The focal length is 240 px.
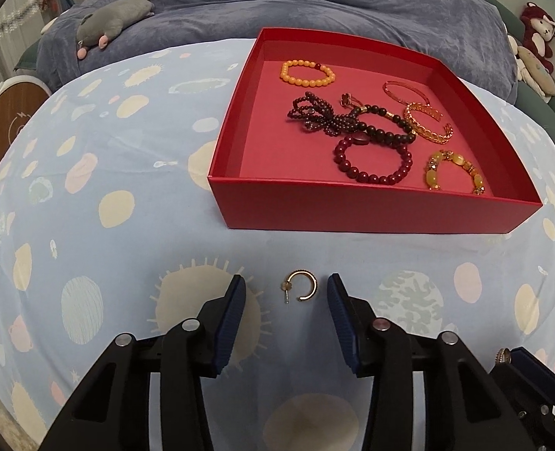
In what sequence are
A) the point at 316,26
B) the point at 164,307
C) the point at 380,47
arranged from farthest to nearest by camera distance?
the point at 316,26, the point at 380,47, the point at 164,307

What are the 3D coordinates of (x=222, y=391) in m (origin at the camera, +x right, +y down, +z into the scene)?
(-0.029, 0.086, 0.099)

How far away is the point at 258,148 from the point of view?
0.171 m

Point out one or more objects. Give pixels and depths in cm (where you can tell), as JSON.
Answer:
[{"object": "blue-grey blanket", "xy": [323, 2]}, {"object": "bedsheet", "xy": [130, 198], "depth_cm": 15.2}, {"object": "red box", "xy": [361, 210], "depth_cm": 11.5}, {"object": "gold hoop earring", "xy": [303, 286]}, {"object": "grey plush toy", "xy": [115, 18]}]

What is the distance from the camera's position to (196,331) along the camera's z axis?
0.074 meters

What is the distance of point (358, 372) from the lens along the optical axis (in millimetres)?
64

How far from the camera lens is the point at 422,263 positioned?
131 mm

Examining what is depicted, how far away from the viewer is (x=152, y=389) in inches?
3.75

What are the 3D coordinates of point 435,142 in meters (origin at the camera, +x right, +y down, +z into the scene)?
(0.155, -0.080, 0.184)

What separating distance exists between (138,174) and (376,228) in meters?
0.177

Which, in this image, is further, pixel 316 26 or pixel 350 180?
pixel 316 26

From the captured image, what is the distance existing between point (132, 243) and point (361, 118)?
0.215 meters

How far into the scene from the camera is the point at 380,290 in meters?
0.124

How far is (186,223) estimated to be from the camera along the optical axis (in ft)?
0.469

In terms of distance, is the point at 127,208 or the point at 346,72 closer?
the point at 127,208

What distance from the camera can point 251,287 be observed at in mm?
126

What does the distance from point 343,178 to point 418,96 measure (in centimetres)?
19.4

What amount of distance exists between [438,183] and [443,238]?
5.0 centimetres
